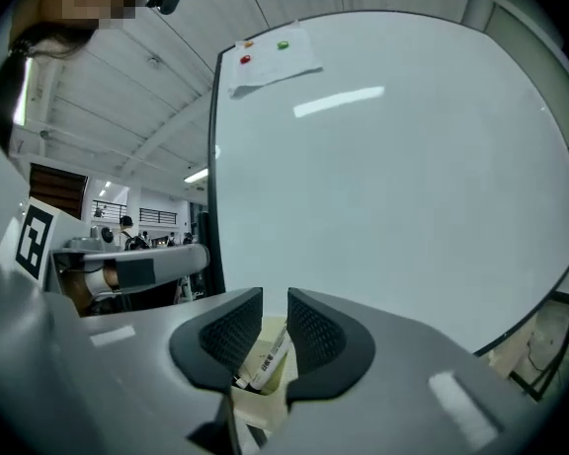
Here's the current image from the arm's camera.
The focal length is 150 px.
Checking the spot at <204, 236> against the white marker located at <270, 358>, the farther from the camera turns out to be the spot at <204, 236>.
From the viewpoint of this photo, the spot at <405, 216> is 155 mm away.
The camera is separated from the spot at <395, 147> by 158 mm.
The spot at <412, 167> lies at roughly 152 mm from the camera.
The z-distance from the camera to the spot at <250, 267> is 210 mm.
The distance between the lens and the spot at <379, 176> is 165 mm.
